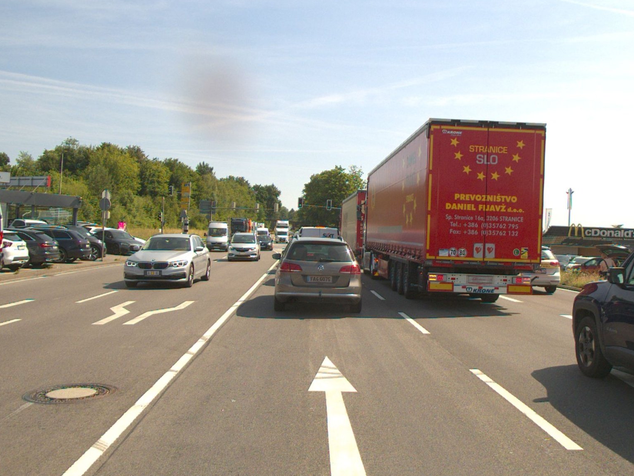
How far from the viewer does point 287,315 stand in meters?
12.7

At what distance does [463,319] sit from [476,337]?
209 centimetres

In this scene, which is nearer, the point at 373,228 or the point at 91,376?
the point at 91,376

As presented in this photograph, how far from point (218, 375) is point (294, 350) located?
1.75m

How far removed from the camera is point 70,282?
67.8 feet

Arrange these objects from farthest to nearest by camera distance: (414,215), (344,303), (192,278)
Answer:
(192,278)
(414,215)
(344,303)

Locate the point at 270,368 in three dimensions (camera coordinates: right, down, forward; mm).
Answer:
(-522, 1406, 7640)

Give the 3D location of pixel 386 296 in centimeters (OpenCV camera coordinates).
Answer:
(181, 145, 1743)

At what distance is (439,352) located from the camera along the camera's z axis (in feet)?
29.1

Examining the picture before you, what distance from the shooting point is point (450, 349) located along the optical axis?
30.2ft

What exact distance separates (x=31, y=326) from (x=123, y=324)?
145 centimetres

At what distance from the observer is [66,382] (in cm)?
682

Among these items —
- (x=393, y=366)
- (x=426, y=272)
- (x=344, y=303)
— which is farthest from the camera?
(x=426, y=272)

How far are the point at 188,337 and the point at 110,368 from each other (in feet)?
7.41

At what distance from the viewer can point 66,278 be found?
22.2m

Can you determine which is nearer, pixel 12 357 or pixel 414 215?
pixel 12 357

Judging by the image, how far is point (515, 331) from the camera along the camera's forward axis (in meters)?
11.3

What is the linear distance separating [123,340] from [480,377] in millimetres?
5108

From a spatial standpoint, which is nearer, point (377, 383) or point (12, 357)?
point (377, 383)

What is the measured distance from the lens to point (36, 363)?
7899 millimetres

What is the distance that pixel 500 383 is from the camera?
7050 mm

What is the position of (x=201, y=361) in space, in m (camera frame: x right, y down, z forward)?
(-1.39, 1.41, 8.12)

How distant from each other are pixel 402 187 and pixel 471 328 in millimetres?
7467
